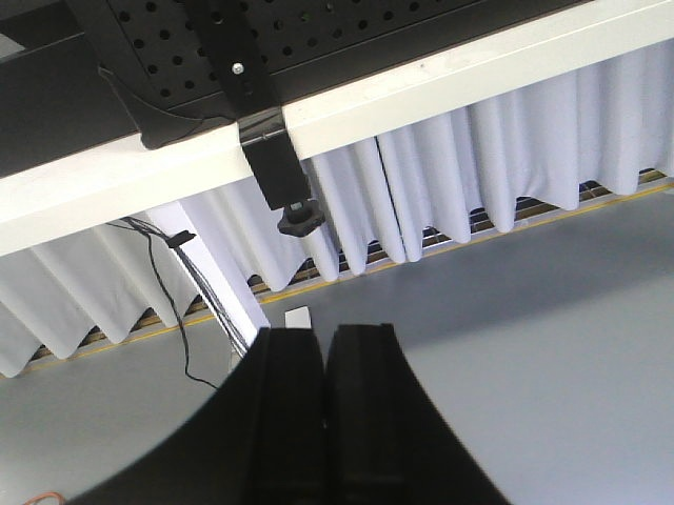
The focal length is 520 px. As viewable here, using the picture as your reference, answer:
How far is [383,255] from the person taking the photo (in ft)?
4.63

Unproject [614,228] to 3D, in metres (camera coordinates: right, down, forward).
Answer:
(0.716, -0.005, 1.290)

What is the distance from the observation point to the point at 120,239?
1.26 m

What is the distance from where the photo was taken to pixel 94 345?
148.2 centimetres

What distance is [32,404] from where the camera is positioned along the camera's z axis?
141.2 centimetres

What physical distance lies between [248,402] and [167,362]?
1398 millimetres

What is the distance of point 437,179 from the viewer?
1254 millimetres

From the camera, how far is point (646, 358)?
1.03m

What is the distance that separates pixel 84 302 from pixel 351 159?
2.571 ft

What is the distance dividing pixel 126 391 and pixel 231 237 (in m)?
0.48

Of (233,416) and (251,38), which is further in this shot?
(251,38)

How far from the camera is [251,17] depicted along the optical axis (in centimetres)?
32.4

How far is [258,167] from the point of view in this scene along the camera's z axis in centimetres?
34.7

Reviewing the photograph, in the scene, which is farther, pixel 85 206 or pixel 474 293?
pixel 474 293

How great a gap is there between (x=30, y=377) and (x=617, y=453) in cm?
147.6

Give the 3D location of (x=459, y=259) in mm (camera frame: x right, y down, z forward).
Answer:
(354, 75, 1360)

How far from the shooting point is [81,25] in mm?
310

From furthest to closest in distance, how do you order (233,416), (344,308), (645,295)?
(344,308) → (645,295) → (233,416)

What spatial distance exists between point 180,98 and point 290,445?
0.31 meters

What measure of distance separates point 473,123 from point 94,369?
1188 millimetres

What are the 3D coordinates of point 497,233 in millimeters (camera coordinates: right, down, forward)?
(457, 6, 1373)

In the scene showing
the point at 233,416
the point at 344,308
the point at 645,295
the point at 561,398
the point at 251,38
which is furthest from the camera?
the point at 344,308

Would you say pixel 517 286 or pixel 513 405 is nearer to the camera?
pixel 513 405
